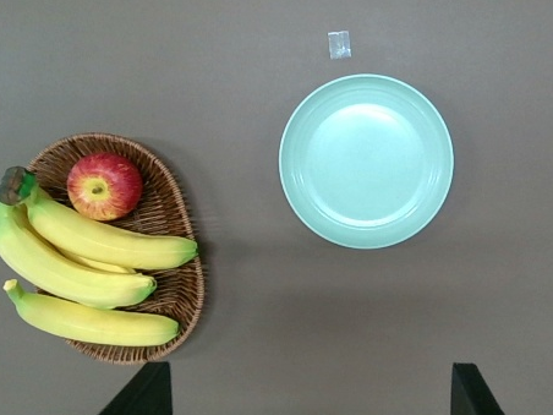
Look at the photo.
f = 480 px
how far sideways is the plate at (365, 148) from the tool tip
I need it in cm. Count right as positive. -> 3.6
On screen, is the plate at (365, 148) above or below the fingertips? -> above
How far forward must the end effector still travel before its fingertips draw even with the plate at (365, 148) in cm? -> 39.9
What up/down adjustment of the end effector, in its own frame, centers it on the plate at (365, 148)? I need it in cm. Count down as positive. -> -8.0
